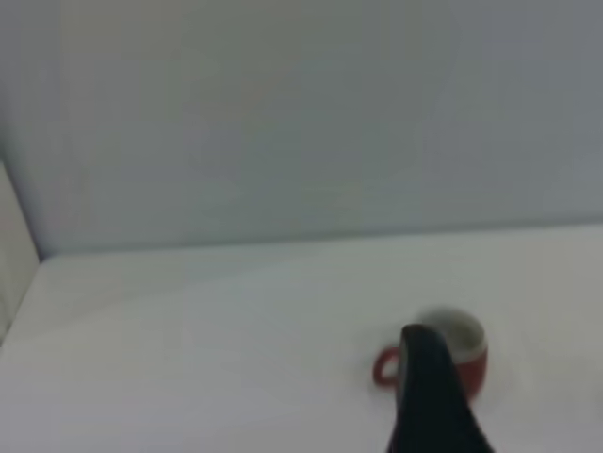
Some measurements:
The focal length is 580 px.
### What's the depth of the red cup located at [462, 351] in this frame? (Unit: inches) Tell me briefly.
Estimated at 25.3 inches.

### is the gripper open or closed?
I can't tell for sure, since only one dark finger-like part is in view.

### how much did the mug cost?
Can't tell from the photo.

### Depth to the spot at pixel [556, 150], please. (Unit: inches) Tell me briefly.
The spot at pixel [556, 150] sits about 32.6 inches away.

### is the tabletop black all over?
No, the tabletop is white.

